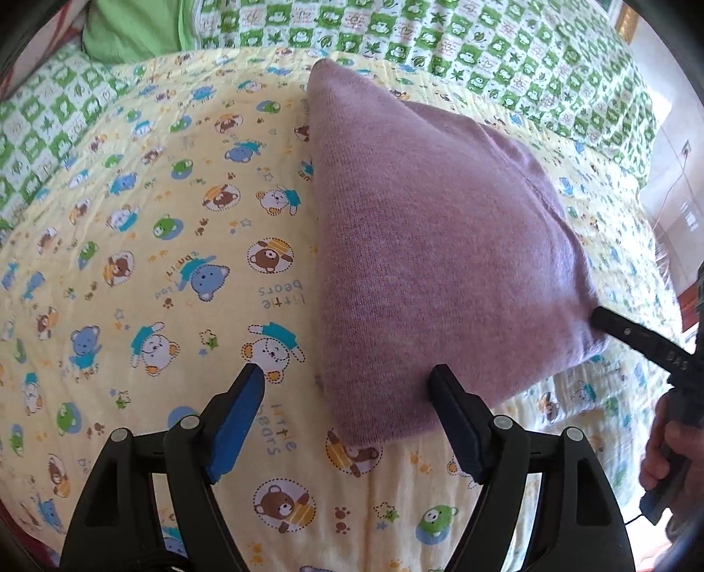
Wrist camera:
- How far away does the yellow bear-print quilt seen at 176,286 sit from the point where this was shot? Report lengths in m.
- 0.166 m or so.
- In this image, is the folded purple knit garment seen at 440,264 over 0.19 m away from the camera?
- no
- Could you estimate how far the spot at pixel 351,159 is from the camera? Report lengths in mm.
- Roughly 153 mm.
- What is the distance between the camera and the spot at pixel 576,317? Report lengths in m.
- About 0.160 m.
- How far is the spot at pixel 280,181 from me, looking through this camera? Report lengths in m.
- It's roughly 0.227 m from the lens.
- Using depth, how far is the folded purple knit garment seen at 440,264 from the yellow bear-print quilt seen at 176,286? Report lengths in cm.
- Around 17.4 cm, point to point.
